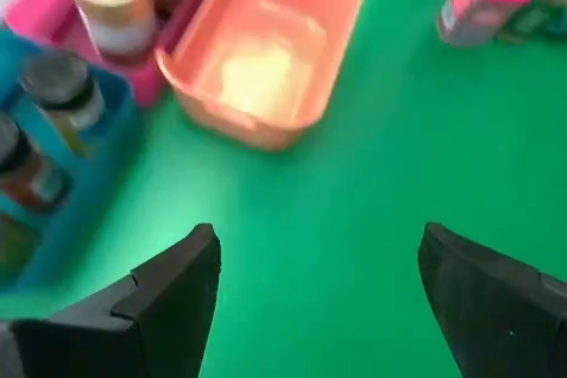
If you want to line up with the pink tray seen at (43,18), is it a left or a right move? Left.
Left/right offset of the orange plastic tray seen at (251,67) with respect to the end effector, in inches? Left: 1.8 inches.
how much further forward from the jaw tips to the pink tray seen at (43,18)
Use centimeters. 29.3 centimeters.
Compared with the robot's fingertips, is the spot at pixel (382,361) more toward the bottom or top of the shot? Bottom.
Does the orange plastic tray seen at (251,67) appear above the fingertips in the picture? Yes.
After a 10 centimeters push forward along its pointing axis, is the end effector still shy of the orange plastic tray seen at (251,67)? Yes.
